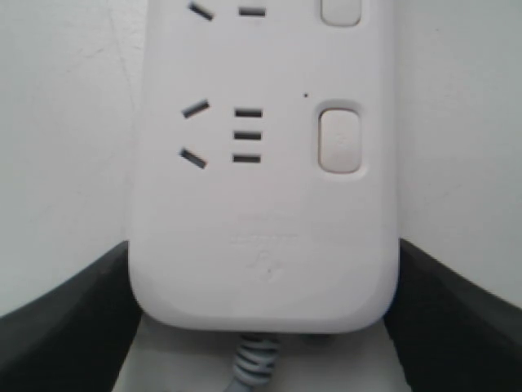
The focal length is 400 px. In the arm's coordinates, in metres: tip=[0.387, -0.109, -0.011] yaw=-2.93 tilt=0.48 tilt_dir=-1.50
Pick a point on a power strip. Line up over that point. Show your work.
Power strip: at (265, 204)
Spot straight below the gripper: (265, 285)
Error right in the picture ≈ -0.002 m
Error up in the picture ≈ 0.023 m
Picture right, in the arm's axes = (cos(yaw), sin(yaw)) = (cos(-2.93), sin(-2.93)) = (-0.978, -0.210)
Picture up, in the arm's axes = (-sin(yaw), cos(yaw)) = (0.210, -0.978)
Move = error right × picture right + error up × picture up = -0.002 × (-0.978, -0.210) + 0.023 × (0.210, -0.978) = (0.007, -0.022) m
Goal = tip + move = (0.387, -0.109) + (0.007, -0.022) = (0.394, -0.131) m
Length of the move = √(0.007² + (-0.022)²) = 0.023 m
Lined up before the move (within 0.02 m)? 0.023 ≥ 0.02, so no
